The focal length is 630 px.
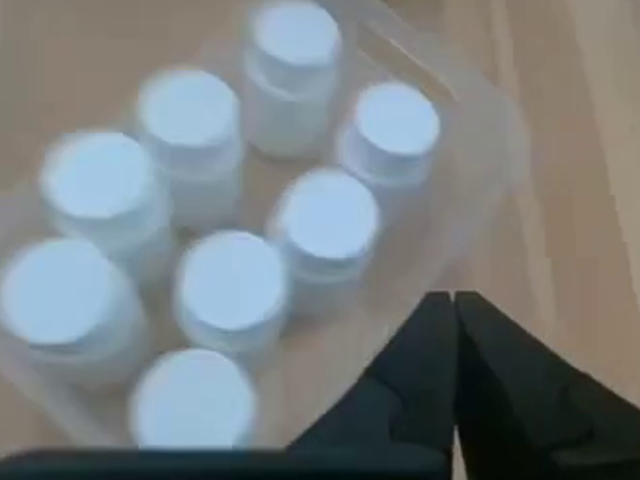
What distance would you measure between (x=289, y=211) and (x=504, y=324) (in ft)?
0.486

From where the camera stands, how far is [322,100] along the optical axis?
287mm

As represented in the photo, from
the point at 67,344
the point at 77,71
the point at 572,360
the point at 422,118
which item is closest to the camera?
the point at 67,344

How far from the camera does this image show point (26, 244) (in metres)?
0.288

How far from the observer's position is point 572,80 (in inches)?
14.53

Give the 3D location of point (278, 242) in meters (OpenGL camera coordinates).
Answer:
(-0.015, -0.001, -0.241)

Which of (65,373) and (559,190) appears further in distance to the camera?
(559,190)

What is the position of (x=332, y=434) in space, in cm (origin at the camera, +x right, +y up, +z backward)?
(0.1, -1.9, -6.3)

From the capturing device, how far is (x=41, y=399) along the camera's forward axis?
0.866 ft

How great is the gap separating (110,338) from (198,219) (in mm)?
79

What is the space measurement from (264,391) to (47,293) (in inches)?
4.04

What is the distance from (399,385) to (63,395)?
226 mm

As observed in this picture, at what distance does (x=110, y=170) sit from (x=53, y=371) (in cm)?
7.4

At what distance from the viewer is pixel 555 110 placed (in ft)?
1.176

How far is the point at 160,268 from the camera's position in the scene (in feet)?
0.916

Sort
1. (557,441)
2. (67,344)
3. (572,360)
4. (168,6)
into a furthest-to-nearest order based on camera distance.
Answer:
(168,6) > (572,360) > (67,344) > (557,441)

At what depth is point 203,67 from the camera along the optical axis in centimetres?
33.7

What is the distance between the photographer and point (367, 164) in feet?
0.838

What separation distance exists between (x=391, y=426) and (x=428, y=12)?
35.2 centimetres

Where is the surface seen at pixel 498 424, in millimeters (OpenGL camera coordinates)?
(21, -22, -74)

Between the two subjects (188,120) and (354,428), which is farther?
(188,120)

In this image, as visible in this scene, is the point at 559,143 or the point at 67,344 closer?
the point at 67,344

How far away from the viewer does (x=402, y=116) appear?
25.4cm
